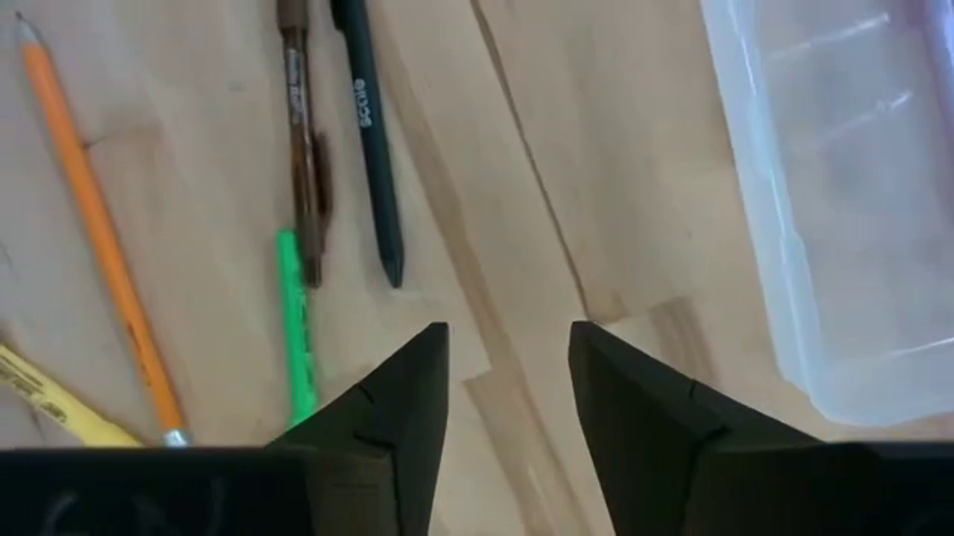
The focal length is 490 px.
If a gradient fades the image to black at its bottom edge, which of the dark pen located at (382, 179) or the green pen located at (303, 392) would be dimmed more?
The green pen.

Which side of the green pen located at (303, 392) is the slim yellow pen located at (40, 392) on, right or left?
Left.

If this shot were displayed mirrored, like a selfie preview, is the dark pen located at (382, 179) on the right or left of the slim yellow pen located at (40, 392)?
Left.

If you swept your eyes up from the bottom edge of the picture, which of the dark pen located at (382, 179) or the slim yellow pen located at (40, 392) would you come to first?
The slim yellow pen.

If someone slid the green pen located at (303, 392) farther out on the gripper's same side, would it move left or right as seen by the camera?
Left.

